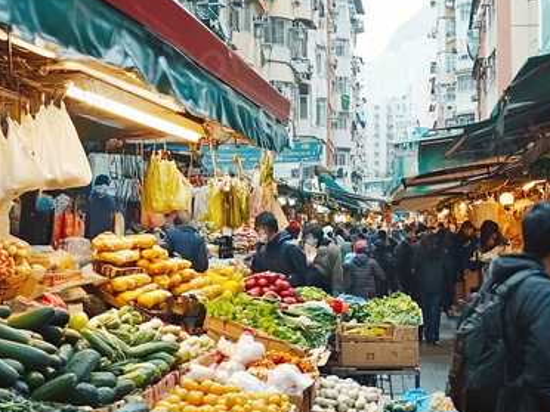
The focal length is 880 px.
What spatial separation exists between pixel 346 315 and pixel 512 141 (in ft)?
15.0

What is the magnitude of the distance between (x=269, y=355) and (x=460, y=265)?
556 inches

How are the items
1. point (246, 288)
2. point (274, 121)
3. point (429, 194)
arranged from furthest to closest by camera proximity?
point (429, 194)
point (246, 288)
point (274, 121)

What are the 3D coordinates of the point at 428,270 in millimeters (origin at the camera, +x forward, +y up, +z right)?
(15204, -1137, 2674)

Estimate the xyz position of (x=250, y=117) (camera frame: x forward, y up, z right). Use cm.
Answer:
(694, 69, -19)

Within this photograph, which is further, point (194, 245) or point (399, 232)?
point (399, 232)

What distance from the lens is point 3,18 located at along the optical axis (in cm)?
342

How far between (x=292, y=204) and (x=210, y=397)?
77.5 ft

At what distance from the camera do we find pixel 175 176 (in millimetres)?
8539

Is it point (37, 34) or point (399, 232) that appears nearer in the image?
point (37, 34)

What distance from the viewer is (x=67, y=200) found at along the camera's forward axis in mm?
9431

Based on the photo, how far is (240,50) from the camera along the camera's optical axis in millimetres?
35356

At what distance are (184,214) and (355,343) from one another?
3.84 meters

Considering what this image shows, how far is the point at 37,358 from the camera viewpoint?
15.8 ft

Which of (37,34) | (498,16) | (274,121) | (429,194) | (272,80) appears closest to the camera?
(37,34)

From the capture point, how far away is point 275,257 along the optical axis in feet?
37.4

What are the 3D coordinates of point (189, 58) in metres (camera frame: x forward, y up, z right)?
(5.61, 0.92, -0.53)

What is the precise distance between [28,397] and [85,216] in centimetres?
608

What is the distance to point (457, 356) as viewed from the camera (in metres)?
4.16

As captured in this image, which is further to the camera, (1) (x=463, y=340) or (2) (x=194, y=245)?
(2) (x=194, y=245)

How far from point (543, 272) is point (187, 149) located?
9085 millimetres

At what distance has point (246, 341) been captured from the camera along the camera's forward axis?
7.16 metres

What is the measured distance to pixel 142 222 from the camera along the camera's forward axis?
11.9 m
